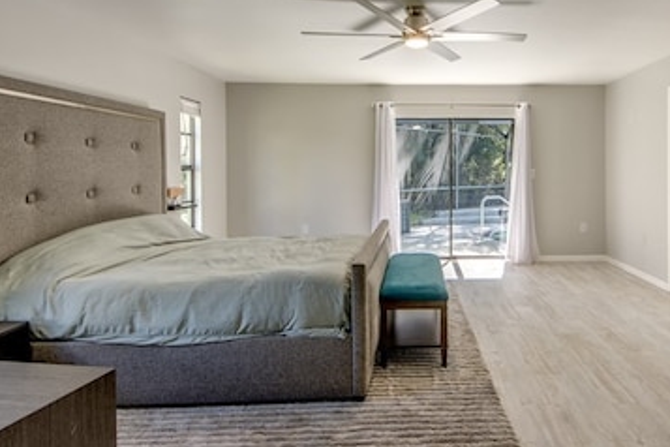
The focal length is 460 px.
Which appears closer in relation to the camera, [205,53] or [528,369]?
[528,369]

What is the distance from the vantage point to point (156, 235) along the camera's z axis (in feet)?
11.7

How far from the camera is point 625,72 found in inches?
174

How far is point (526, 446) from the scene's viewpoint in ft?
6.70

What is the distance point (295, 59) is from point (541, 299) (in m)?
3.23

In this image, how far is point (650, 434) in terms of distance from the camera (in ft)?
6.53

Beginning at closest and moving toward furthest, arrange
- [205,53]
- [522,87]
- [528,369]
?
[528,369]
[205,53]
[522,87]

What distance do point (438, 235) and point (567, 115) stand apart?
231 centimetres

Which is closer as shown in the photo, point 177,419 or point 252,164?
point 177,419

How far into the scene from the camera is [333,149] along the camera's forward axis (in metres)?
5.87

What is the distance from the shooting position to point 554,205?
5.49 metres

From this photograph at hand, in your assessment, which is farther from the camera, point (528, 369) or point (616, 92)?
point (616, 92)

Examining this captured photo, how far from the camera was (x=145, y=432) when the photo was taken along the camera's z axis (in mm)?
2498

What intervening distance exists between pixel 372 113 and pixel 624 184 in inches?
126

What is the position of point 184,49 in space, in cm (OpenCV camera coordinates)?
(-127, -155, 422)

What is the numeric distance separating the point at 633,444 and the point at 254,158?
16.5 feet

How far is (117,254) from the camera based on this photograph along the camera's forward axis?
10.1 ft

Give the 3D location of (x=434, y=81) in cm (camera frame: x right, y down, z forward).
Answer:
(120, -171, 521)

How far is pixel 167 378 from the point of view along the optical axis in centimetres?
266

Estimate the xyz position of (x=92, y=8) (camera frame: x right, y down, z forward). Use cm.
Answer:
(-152, -142, 321)

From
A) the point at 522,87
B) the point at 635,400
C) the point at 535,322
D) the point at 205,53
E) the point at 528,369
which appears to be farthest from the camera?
the point at 522,87

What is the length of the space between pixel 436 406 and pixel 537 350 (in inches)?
39.9

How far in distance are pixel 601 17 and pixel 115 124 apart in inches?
138
